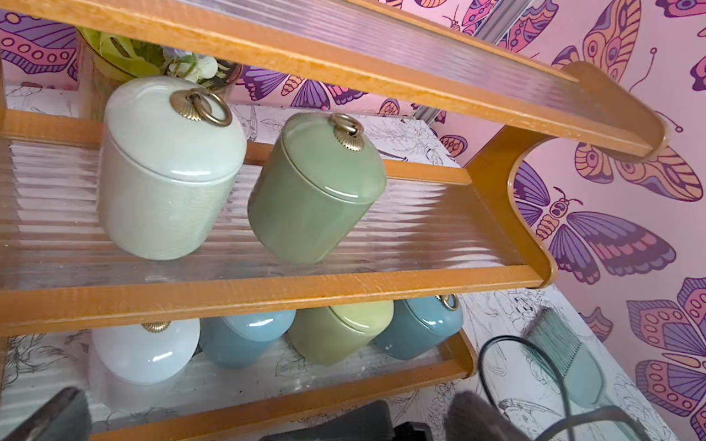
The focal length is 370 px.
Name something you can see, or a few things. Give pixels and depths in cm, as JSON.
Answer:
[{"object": "white canister", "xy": [145, 355], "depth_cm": 22.5}]

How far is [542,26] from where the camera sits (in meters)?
0.801

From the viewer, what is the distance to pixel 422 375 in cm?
45.4

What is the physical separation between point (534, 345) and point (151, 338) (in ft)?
1.789

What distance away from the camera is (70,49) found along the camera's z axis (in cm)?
41.1

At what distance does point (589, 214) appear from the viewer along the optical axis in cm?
77.1

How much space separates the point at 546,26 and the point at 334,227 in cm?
75.8

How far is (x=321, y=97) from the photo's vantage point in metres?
0.751

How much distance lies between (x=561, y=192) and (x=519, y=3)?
356 millimetres

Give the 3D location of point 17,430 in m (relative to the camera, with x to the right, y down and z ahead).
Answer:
(-0.068, 0.041, 0.064)

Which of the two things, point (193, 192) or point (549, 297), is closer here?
point (193, 192)

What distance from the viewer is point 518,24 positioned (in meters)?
0.832

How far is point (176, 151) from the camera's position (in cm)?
15.7

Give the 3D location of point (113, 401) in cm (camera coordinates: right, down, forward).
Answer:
(-17.6, 12.5, 24.7)

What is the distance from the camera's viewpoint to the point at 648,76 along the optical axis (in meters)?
0.697

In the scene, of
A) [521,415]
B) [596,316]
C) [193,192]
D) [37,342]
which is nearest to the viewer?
[193,192]

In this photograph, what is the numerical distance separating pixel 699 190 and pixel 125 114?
79.3 cm

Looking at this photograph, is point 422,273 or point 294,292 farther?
point 422,273
